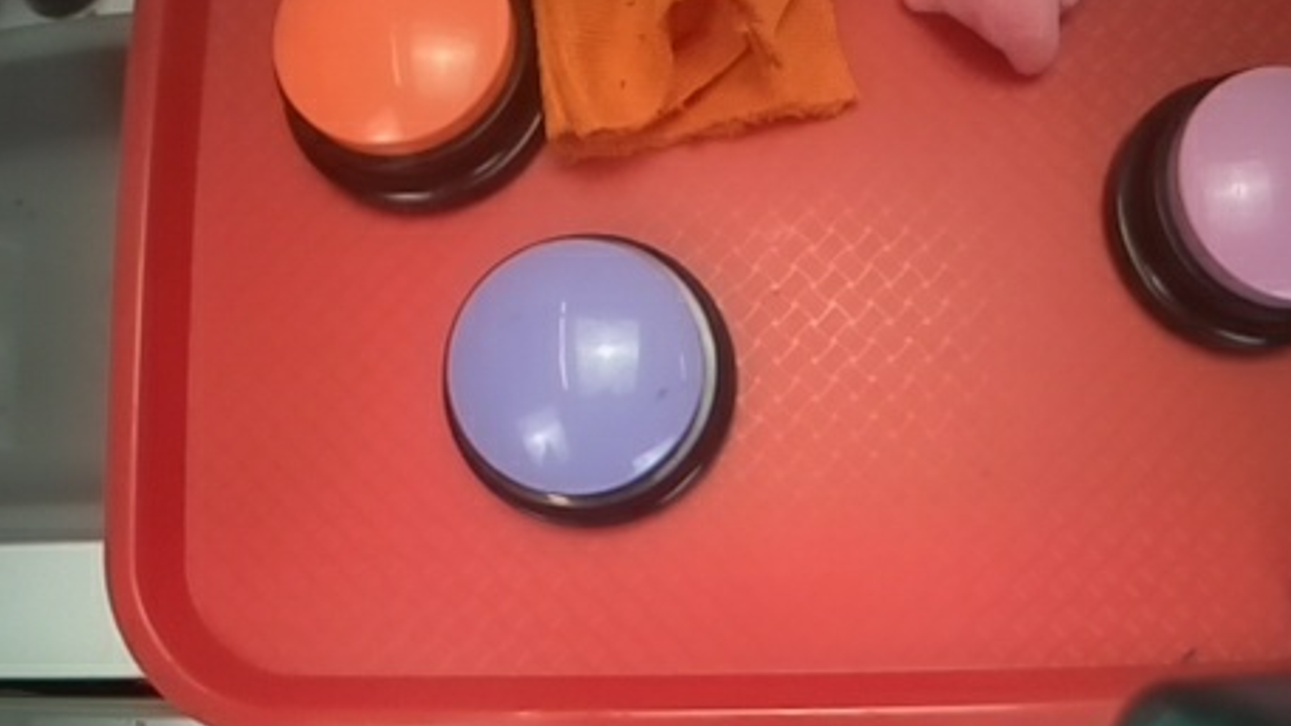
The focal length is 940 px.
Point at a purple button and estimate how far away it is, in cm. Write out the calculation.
Location: (583, 365)
Opposite edges: (444, 379), (733, 379)
Size in the image = 733 - 444 = 289 px
Actual size ≈ 8.0 cm
Depth = focal length × actual size / size in the image = 940 × 8.0 / 289 = 26.0 cm
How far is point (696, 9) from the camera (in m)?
0.268
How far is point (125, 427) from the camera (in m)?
0.268
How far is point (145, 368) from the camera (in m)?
0.271
